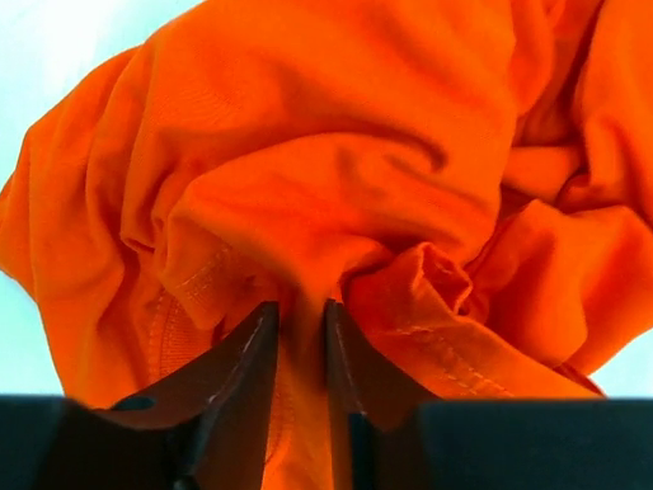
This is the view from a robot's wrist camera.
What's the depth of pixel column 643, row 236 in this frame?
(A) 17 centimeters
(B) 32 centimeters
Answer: A
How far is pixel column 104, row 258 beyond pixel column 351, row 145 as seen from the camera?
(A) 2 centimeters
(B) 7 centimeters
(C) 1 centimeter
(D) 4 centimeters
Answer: A
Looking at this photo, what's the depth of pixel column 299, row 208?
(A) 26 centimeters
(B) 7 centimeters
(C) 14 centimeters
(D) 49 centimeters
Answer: C
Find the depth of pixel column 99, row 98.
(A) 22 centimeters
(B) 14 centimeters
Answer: B
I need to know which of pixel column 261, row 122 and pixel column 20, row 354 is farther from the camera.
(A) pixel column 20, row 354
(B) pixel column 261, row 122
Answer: A
